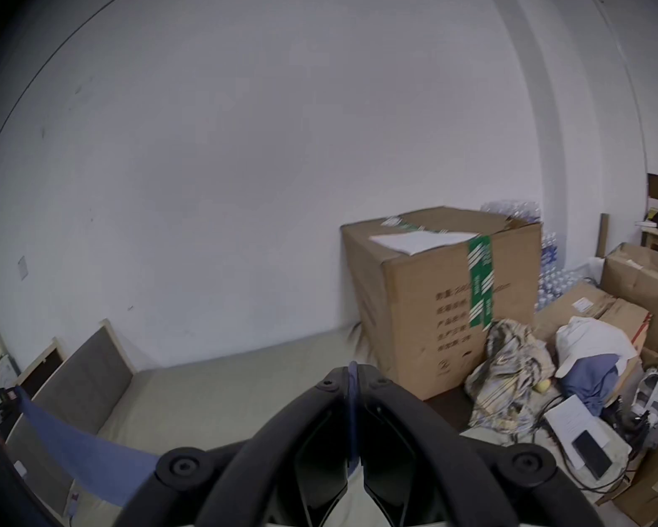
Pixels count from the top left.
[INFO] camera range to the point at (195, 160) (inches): 35.6
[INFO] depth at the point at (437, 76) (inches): 34.5
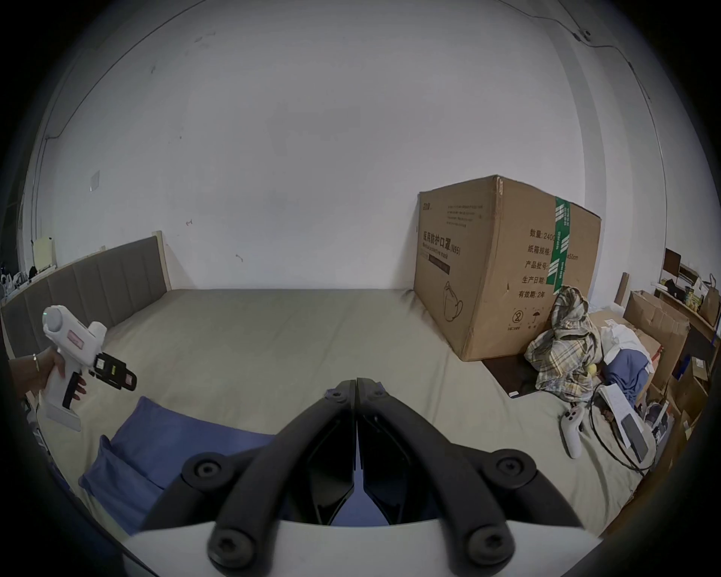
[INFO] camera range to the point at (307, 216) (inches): 37.4
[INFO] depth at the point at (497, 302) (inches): 18.6
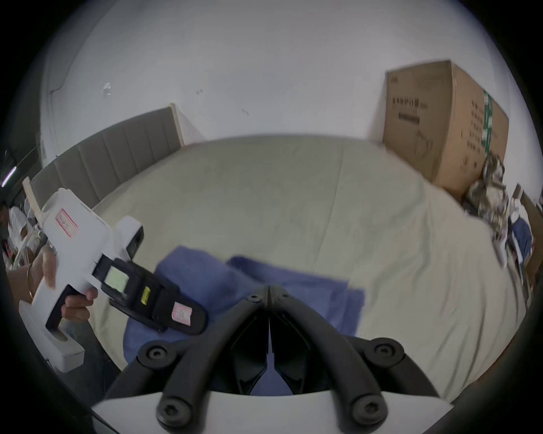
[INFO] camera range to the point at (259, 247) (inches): 9.6
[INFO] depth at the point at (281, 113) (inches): 34.7
